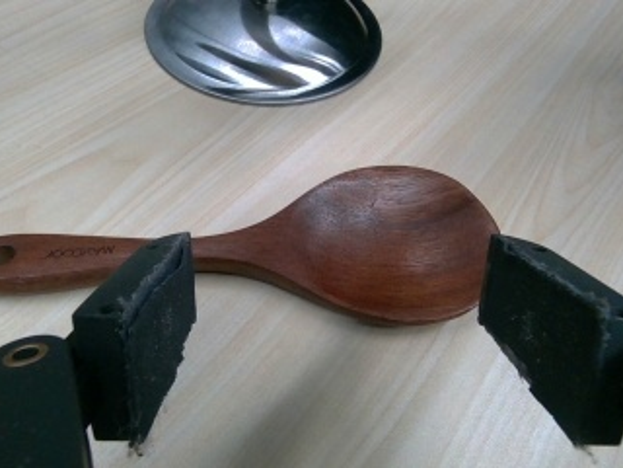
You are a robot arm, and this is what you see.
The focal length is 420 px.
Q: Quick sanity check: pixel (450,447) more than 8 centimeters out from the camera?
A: Yes
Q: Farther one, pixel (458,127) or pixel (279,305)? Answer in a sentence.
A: Of the pair pixel (458,127) and pixel (279,305), the one farther out is pixel (458,127).
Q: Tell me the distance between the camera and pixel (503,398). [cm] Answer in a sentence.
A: The camera's distance to pixel (503,398) comes out to 16.4 centimeters.
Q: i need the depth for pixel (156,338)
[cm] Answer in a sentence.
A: Pixel (156,338) is at a depth of 7.8 centimeters.
